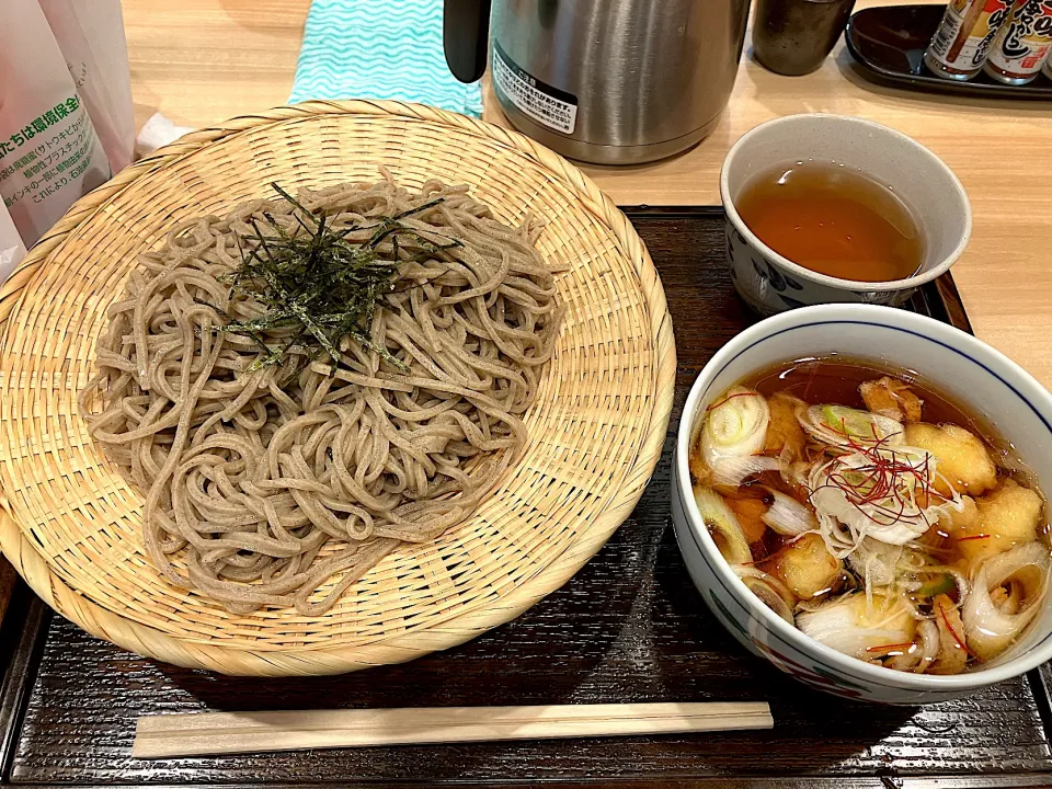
d(the cold soba noodle at column 321, row 385, the white ceramic teacup at column 849, row 151): 22.5 centimeters.
the white ceramic teacup at column 849, row 151 span across: 9.1 centimeters.
the disposable chopsticks at column 430, row 724 size along longest axis: 19.9 centimeters.
the cold soba noodle at column 321, row 385 - width: 17.1 centimeters.
